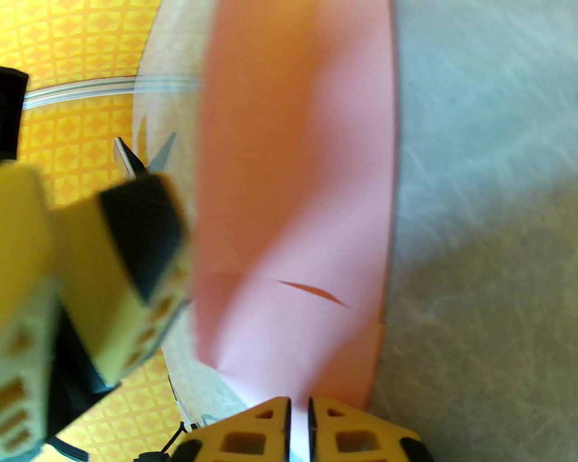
Query: Of the spot at (418, 267) and the spot at (256, 113), which sits deeper in the scene?
Result: The spot at (256, 113).
Query: If you measured from the camera, would the spot at (111, 371) or the spot at (99, 86) be closer?
Result: The spot at (111, 371).
Query: please estimate depth for the spot at (354, 14)
(in cm)
Result: 5.9 cm.
Query: How far does the camera sit from the spot at (258, 413), in cm?
Result: 7.5 cm.
Query: Give me the depth of the spot at (390, 228). (in cm)
Result: 6.7 cm.
Query: Q: distance between the spot at (258, 413) and the spot at (256, 113), in cm?
Result: 10.1 cm.
